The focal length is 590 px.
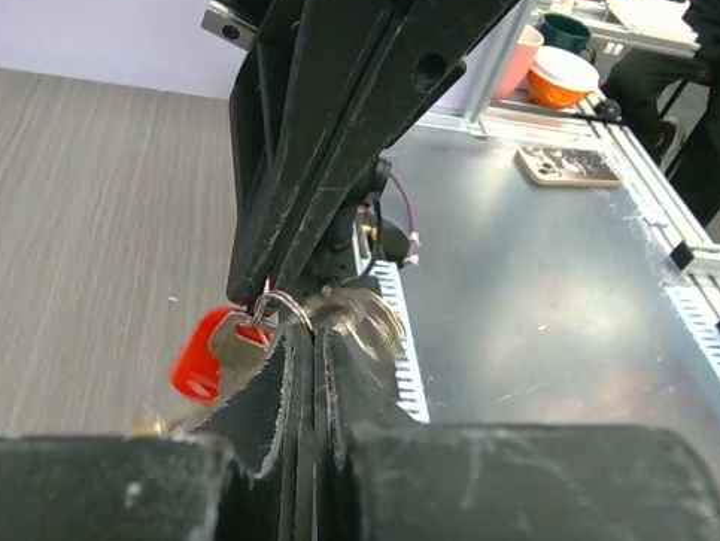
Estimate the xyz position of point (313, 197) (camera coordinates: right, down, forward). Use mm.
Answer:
(-12, -19, 152)

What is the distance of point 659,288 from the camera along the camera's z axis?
2.328ft

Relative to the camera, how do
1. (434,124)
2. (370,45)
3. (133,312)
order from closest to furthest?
(370,45) → (133,312) → (434,124)

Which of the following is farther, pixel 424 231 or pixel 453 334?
pixel 424 231

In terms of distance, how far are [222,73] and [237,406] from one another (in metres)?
0.75

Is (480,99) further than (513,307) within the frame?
Yes

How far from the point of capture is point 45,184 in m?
0.58

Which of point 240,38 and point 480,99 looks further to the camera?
point 480,99

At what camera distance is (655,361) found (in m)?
0.62

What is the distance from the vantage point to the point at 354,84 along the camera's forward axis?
0.481 feet

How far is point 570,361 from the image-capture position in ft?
1.93

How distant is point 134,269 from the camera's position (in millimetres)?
531

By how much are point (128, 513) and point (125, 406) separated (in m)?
0.45

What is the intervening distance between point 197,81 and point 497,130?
1.433 ft

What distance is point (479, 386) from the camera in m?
0.54

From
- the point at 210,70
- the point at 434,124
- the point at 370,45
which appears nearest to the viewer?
the point at 370,45

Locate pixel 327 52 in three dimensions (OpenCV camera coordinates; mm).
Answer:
(-8, -53, 141)

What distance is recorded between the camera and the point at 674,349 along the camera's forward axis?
64.1 centimetres

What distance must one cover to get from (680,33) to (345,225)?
110.2 cm

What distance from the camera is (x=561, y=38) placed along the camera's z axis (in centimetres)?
98.3

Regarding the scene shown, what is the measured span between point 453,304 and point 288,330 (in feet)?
1.58

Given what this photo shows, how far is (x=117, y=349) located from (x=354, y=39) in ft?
1.32

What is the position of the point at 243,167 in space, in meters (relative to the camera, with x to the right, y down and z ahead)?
(-0.037, -0.032, 0.182)
